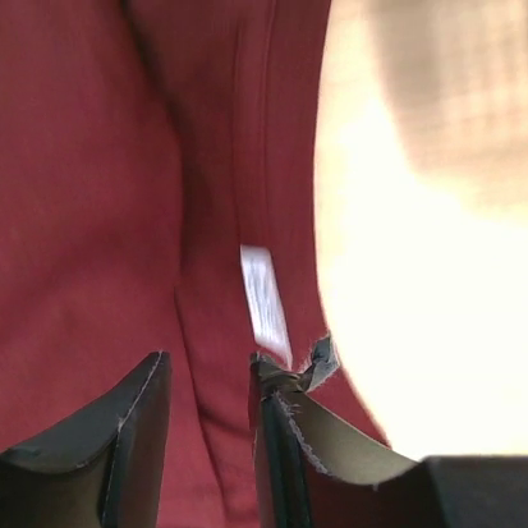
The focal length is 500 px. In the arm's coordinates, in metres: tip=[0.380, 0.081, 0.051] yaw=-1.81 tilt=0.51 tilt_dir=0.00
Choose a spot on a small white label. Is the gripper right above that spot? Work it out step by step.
Small white label: pixel (256, 258)
Going straight down, the gripper lands at: (222, 319)
Error right in the picture ~ 0.012 m
Error up in the picture ~ 0.022 m
Picture right, in the arm's axes = (cos(yaw), sin(yaw)) = (cos(-1.81), sin(-1.81)) = (-0.237, -0.972)
Picture up, in the arm's axes = (-sin(yaw), cos(yaw)) = (0.972, -0.237)
Move = error right * picture right + error up * picture up = 0.012 * (-0.237, -0.972) + 0.022 * (0.972, -0.237) = (0.019, -0.017) m
New position = tip + move = (0.380, 0.081) + (0.019, -0.017) = (0.399, 0.064) m
Distance to move = sqrt(0.019**2 + (-0.017)**2) = 0.025 m
Lined up (within 0.02 m)? 0.025 >= 0.02, so no
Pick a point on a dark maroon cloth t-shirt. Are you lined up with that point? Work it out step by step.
Dark maroon cloth t-shirt: pixel (37, 197)
Going straight down, the gripper lands at: (222, 319)
Error right in the picture ~ -0.063 m
Error up in the picture ~ 0.043 m
Picture right, in the arm's axes = (cos(yaw), sin(yaw)) = (cos(-1.81), sin(-1.81)) = (-0.237, -0.972)
Picture up, in the arm's axes = (-sin(yaw), cos(yaw)) = (0.972, -0.237)
Move = error right * picture right + error up * picture up = -0.063 * (-0.237, -0.972) + 0.043 * (0.972, -0.237) = (0.057, 0.051) m
New position = tip + move = (0.380, 0.081) + (0.057, 0.051) = (0.437, 0.132) m
Distance to move = sqrt(0.057**2 + 0.051**2) = 0.076 m
Lined up (within 0.02 m)? 0.076 >= 0.02, so no
